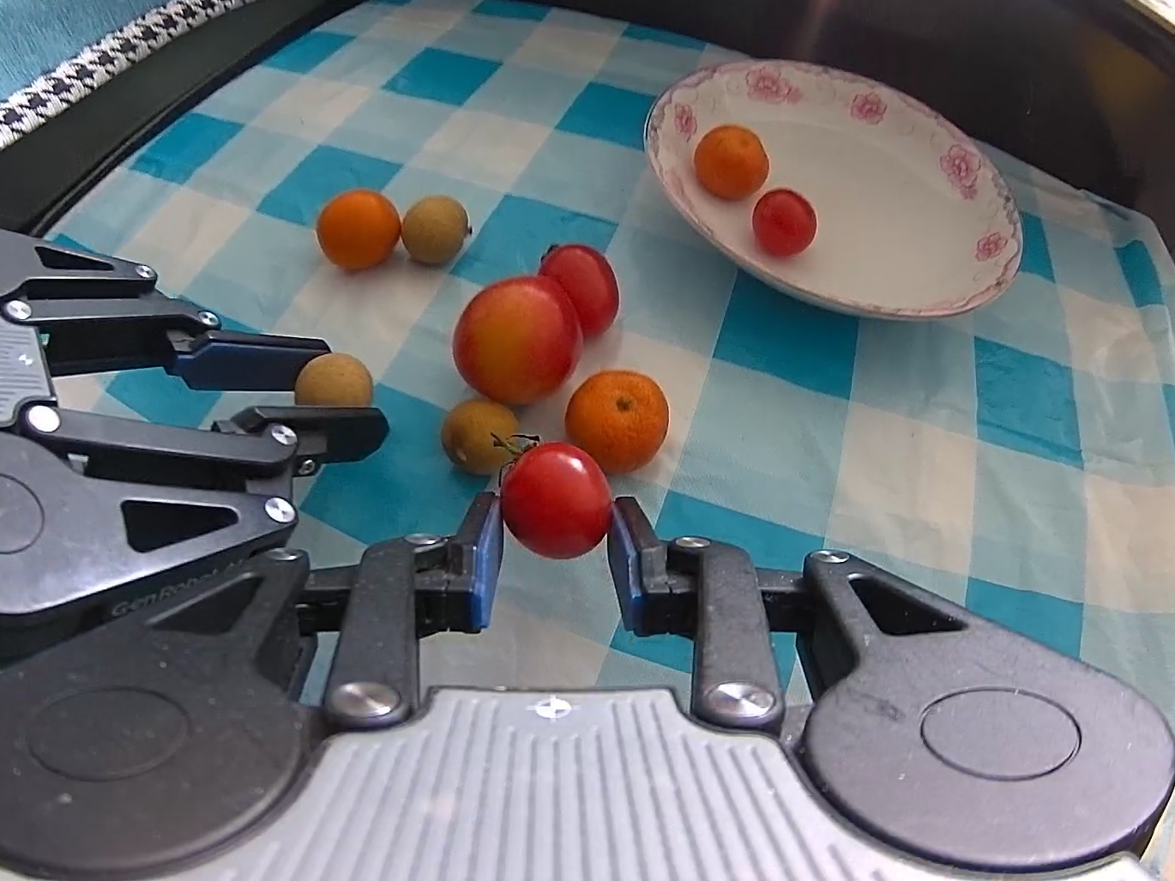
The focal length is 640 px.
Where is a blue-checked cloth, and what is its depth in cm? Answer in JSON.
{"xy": [1005, 456], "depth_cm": 19.4}
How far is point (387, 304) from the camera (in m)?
0.246
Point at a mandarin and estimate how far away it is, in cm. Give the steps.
Pixel: (619, 410)
Edges: (581, 384), (658, 451)
Span in the image = √((658 - 581)² + (451 - 384)²) = 102 px
Actual span ≈ 3.2 cm
Depth = focal length × actual span / span in the image = 640 × 3.2 / 102 = 20.1 cm
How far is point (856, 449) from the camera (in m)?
0.204
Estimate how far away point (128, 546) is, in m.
0.084
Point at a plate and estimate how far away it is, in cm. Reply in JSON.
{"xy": [919, 232], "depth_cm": 25.6}
